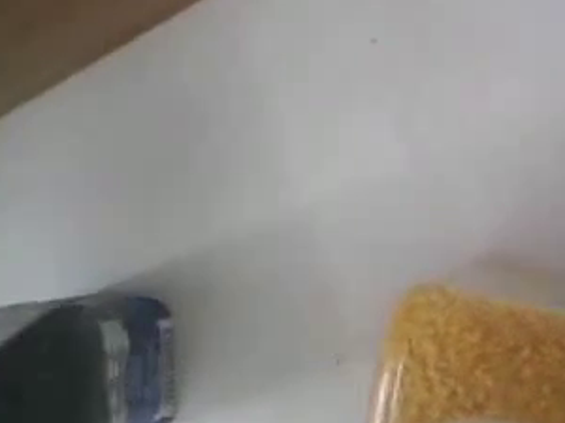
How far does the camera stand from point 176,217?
337 millimetres

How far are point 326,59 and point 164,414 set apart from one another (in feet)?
0.434

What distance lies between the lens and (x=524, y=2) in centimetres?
30.5

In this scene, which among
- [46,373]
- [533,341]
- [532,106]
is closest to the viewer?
[46,373]

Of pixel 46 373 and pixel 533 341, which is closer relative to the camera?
pixel 46 373

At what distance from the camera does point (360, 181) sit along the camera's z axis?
0.318 meters

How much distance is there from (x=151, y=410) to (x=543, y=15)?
18.4 centimetres

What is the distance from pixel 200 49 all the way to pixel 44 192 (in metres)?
0.077

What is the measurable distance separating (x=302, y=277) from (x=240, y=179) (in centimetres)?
4.1

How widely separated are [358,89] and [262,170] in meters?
0.044

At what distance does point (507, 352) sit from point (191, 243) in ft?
0.575

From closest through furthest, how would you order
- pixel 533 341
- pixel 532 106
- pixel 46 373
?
pixel 46 373
pixel 533 341
pixel 532 106

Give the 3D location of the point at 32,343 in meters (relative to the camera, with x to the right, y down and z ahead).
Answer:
(-0.027, 0.014, 0.109)

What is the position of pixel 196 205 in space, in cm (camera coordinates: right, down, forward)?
(-3.0, -0.2, 33.5)

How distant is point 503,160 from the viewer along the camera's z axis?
30.5cm

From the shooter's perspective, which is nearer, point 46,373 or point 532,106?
point 46,373

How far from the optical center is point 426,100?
1.026 ft

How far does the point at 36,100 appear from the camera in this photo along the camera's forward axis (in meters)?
0.354

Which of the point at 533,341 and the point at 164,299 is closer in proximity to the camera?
the point at 533,341

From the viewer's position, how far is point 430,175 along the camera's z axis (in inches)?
12.26

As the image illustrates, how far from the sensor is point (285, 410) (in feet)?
1.061

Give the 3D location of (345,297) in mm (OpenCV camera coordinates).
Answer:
(22, 29, 318)

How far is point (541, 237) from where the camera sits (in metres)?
0.300
